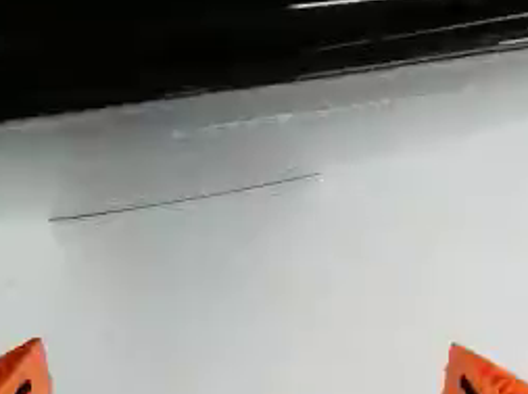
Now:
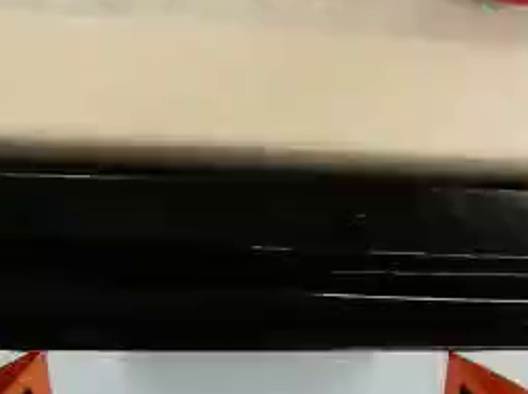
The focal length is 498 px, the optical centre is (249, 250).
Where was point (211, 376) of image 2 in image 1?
[145, 218]
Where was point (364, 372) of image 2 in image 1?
[305, 195]
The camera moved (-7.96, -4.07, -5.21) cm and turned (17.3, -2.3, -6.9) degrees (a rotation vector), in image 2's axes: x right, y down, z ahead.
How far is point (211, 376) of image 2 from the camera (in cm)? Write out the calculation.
Match in image 1: (145, 218)
Lens distortion: small
Without the rotation = (145, 218) rotated by (-17.3, 2.3, 6.9) degrees = (159, 359)
Disparity in x = 159 - 211 = -52 px
Pixels from centre = 159 - 249 = -90 px
Depth = (focal length * move right - pixels from centre * move ahead) / disparity = (498 * (-7.96) - (-90) * (-5.21)) / (-52) = (-3964.08 - 468.9) / (-52) = -4432.98 / (-52) = 85.2 cm
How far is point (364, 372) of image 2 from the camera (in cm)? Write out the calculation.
Match in image 1: (305, 195)
Lens distortion: small
Without the rotation = (305, 195) rotated by (-17.3, 2.3, 6.9) degrees = (324, 355)
Disparity in x = 324 - 364 = -40 px
Pixels from centre = 324 - 249 = 75 px
Depth = (focal length * move right - pixels from centre * move ahead) / disparity = (498 * (-7.96) - 75 * (-5.21)) / (-40) = (-3964.08 - (-390.75)) / (-40) = -3573.33 / (-40) = 89.3 cm
